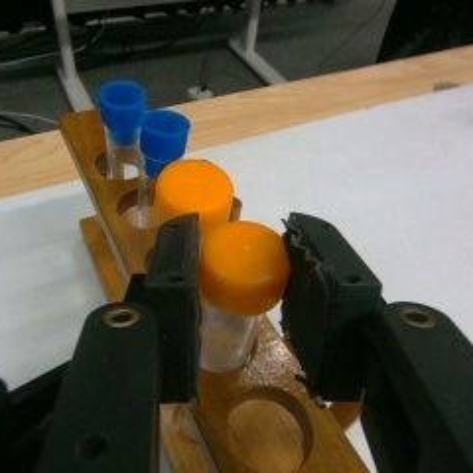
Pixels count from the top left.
- In a depth map from this camera where larger values mean farther, would the orange cap at (245, 265) have a larger value than the smooth blue plastic cap at (121, 93)?
= no
- An arrow in the image starts at the orange cap at (245, 265) and ends at the smooth blue plastic cap at (121, 93). Ignoring vertical movement, which way does it point, left or right?
= left
- Measuring in pixels up from the bottom edge of the photo, is the orange cap at (245, 265) at a greater height than the smooth blue plastic cap at (121, 93)?
= no
- If objects are stored in an array ordered by image column, with index 0 at the left, which gets the last index: the orange cap at (245, 265) or the smooth blue plastic cap at (121, 93)?
= the orange cap
